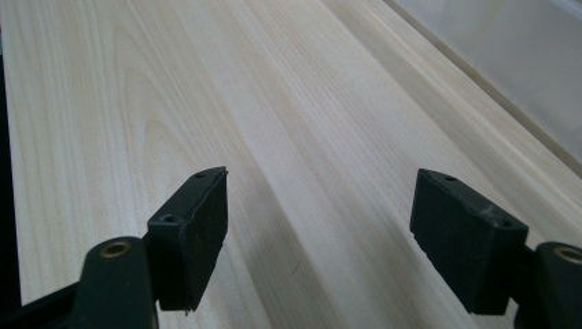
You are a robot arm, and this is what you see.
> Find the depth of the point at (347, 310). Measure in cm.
about 10.5 cm
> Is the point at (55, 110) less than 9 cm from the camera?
no
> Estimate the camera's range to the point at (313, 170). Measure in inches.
about 5.2 in
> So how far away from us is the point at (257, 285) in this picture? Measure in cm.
about 11.2 cm
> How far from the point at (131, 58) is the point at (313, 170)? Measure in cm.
about 13.1 cm
